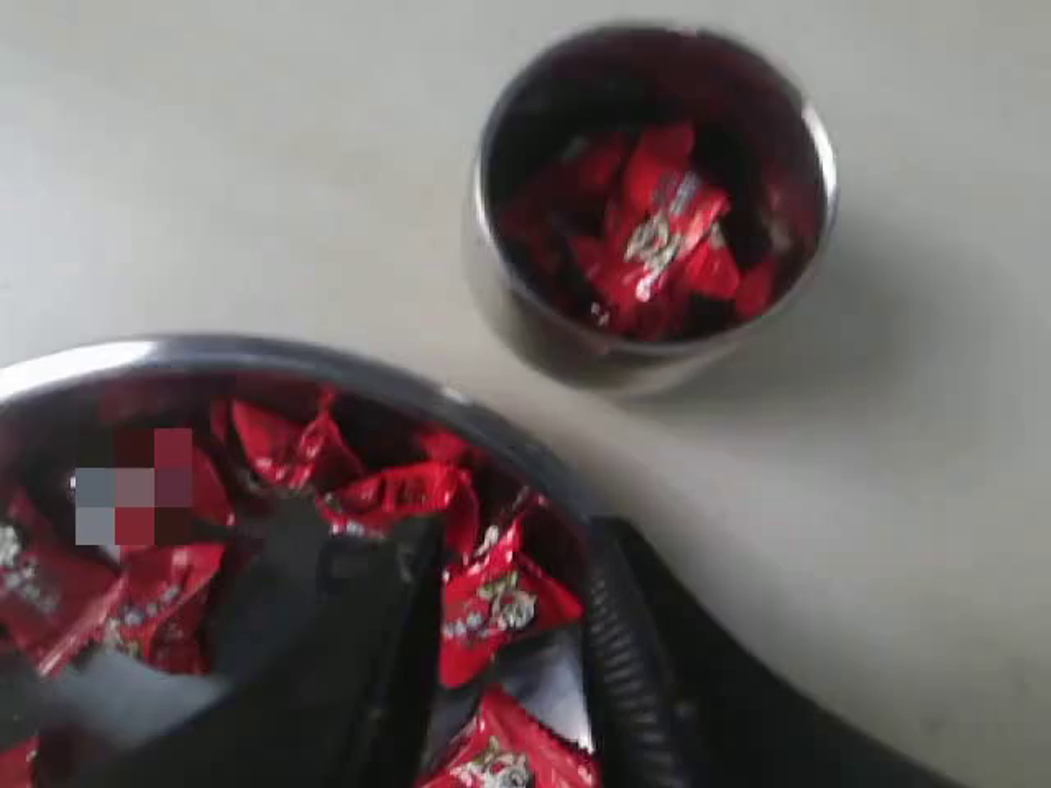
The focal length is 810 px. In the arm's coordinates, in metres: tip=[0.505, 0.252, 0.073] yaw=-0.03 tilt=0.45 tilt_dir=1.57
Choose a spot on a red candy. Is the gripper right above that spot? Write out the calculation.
Red candy: at (504, 751)
Spot straight below the gripper: (518, 522)
Gap right in the image: about -0.001 m
Gap up in the image: about -0.052 m
Image right, in the arm's axes = (cos(yaw), sin(yaw)) = (cos(-0.03), sin(-0.03)) = (1.000, -0.030)
Image up, in the arm's axes = (-sin(yaw), cos(yaw)) = (0.030, 1.000)
Move = gap right * image right + gap up * image up = -0.001 * (1.000, -0.030) + (-0.052) * (0.030, 1.000) = (-0.003, -0.052) m
Target = tip + move = (0.505, 0.252) + (-0.003, -0.052) = (0.502, 0.200) m
Distance to move = sqrt((-0.003)^2 + (-0.052)^2) = 0.052 m
Lined up (within 0.02 m)? 0.052 >= 0.02, so no
